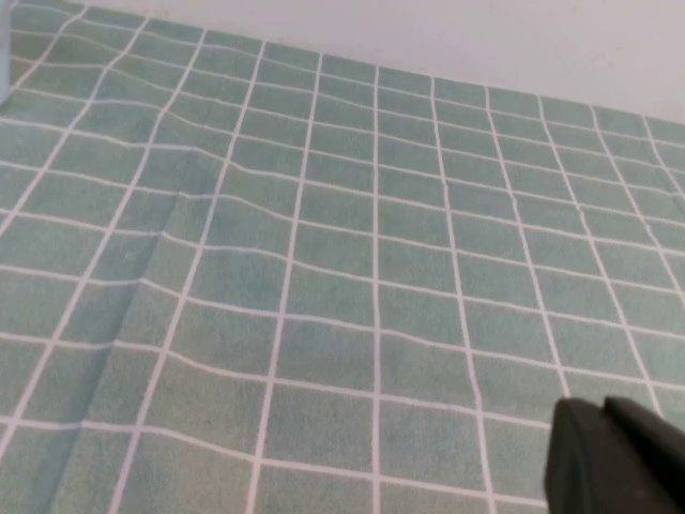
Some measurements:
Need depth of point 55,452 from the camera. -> It's roughly 24.6 cm from the lens.
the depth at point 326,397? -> I'd estimate 29.1 cm.
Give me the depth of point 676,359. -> Depth: 35.8 cm.
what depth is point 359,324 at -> 32.6 cm from the camera.
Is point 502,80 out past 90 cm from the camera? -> Nope
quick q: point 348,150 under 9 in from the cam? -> Nope
